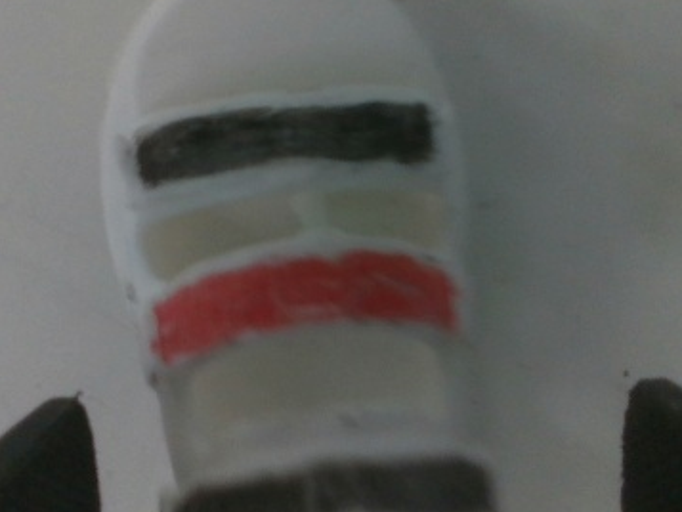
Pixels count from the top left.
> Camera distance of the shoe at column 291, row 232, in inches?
Close to 4.7 inches.
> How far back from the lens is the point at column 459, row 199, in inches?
I'd say 6.4 inches.
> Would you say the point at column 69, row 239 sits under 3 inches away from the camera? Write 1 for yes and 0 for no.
0
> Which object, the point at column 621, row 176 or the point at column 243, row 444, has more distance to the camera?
The more distant is the point at column 621, row 176.
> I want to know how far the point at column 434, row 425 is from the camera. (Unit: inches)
Around 4.9 inches.
